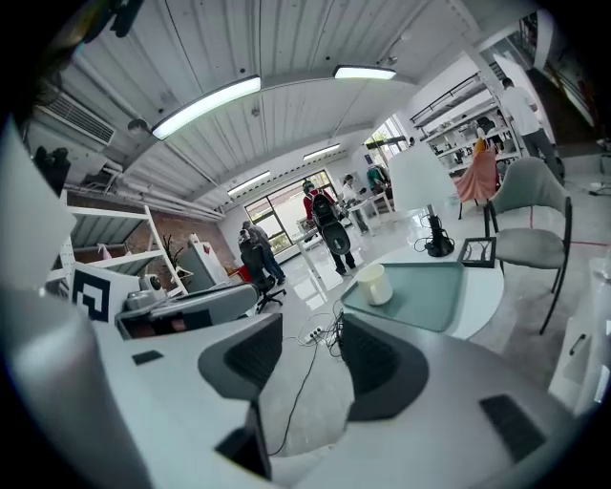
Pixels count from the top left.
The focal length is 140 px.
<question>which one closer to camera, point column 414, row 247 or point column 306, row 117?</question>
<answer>Point column 414, row 247.</answer>
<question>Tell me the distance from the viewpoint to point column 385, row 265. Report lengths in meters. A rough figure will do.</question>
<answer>0.5 m.</answer>
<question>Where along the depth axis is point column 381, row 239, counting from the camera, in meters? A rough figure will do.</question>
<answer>2.7 m.</answer>
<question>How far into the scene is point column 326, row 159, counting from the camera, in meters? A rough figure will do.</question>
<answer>4.7 m.</answer>
